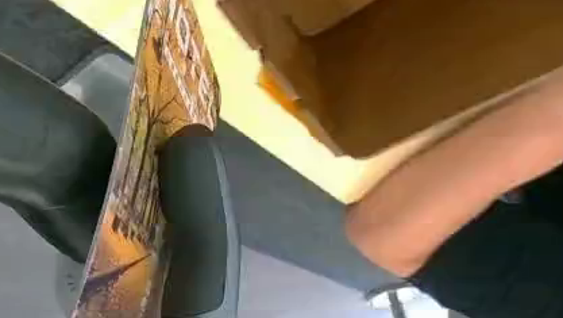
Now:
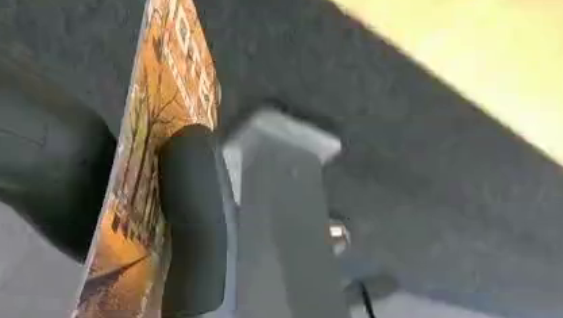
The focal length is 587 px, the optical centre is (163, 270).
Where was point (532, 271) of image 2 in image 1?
[343, 234]
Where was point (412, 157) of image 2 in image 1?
hidden
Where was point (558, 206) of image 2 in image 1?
hidden
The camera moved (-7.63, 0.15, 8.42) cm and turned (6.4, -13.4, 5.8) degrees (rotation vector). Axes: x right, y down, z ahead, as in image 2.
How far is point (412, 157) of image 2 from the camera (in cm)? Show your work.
Match in image 1: hidden, so can't triangulate
Depth by eye ≈ 160.9 cm
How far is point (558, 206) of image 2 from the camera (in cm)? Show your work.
Match in image 1: hidden, so can't triangulate
Depth by eye ≈ 195.6 cm
